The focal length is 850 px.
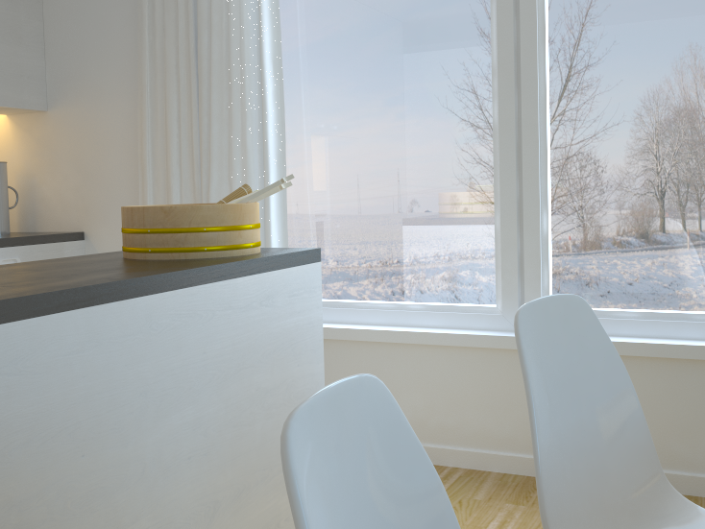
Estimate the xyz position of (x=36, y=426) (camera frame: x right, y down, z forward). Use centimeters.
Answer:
(-54, 28, 145)

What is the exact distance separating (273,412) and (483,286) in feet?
4.74

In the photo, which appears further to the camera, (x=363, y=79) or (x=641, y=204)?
(x=363, y=79)

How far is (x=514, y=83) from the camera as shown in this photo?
326 centimetres

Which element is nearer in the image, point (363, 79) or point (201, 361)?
point (201, 361)

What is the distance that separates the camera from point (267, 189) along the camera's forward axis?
227cm

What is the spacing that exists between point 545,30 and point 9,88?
2448 mm

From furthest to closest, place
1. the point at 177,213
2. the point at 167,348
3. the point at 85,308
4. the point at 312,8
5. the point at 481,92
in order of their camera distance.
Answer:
the point at 312,8 > the point at 481,92 > the point at 177,213 > the point at 167,348 > the point at 85,308

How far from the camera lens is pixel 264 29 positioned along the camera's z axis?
354 centimetres

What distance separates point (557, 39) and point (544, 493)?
220cm

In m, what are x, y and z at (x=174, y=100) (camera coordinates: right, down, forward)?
(-0.79, -0.73, 3.74)

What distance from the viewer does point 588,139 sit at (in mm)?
3202

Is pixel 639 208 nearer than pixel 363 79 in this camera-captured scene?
Yes

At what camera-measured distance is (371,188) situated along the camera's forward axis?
3.58m

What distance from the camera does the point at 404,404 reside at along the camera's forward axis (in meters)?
3.50

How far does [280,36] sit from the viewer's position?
3559mm

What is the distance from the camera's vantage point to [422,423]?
3479 millimetres

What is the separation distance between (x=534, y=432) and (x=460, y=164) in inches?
81.1

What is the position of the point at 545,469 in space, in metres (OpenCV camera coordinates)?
(0.33, 0.35, 1.47)

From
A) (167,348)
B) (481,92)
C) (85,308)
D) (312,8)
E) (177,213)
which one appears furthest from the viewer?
(312,8)

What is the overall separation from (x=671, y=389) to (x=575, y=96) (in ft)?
3.68

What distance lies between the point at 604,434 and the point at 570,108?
71.9 inches

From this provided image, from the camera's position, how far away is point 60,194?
4.16 meters
